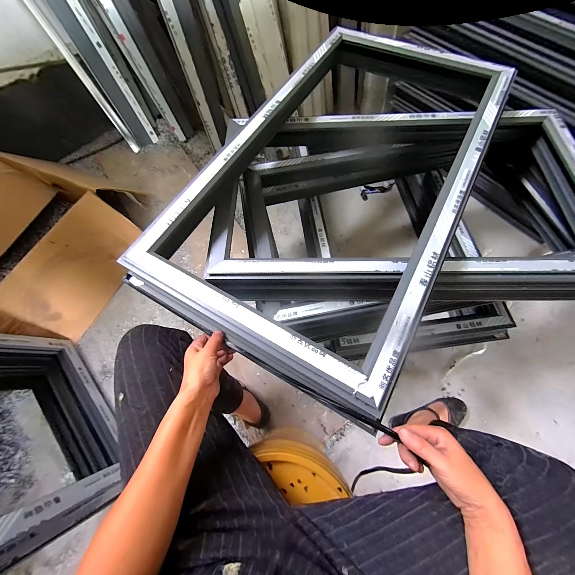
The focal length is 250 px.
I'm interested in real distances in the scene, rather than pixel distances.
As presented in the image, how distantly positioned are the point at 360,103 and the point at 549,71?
27.80 inches

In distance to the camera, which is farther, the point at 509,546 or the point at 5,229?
the point at 5,229

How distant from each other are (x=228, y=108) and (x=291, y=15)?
43.5 centimetres

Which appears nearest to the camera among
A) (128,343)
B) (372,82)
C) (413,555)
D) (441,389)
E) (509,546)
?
(509,546)

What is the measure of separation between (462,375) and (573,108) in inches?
36.94

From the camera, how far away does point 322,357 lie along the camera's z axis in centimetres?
37.0

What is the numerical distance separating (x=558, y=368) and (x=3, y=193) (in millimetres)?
2163

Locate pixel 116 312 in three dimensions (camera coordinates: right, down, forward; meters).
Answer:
(-0.666, 0.099, 0.984)

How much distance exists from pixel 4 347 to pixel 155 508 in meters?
0.828

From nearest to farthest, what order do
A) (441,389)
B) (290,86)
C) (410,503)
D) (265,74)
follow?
(410,503) < (290,86) < (441,389) < (265,74)

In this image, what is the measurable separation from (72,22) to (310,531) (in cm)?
166.5

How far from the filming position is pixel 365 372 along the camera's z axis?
360 millimetres

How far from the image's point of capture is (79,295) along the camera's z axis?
0.952 metres

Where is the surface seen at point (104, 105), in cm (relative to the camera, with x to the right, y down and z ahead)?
(-84.5, -83.9, 116.1)

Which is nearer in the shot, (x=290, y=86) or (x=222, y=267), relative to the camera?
(x=222, y=267)

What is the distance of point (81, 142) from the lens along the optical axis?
4.313ft

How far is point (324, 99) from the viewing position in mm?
1271

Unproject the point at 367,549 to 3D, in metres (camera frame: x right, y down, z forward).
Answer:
(0.111, 0.365, 0.350)

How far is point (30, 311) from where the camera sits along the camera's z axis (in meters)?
0.849

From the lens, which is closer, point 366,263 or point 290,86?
point 366,263

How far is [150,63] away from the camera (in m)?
1.065

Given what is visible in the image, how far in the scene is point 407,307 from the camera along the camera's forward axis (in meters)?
0.391

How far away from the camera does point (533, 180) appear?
0.754 meters
